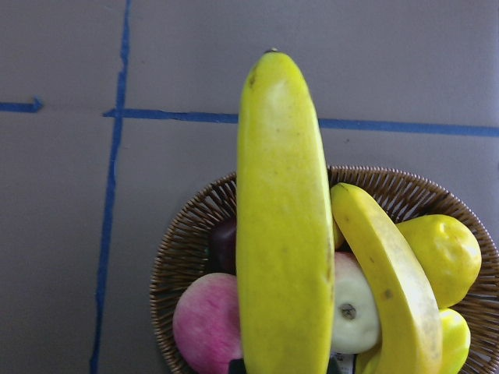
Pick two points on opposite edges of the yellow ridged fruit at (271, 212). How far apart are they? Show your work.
Actual size ≈ 3.6 cm
Edges: (237, 212), (330, 212)
Size in the image = 330 - 237 = 93 px
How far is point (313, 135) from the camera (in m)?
0.142
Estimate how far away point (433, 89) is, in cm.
37.4
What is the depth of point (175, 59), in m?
0.389
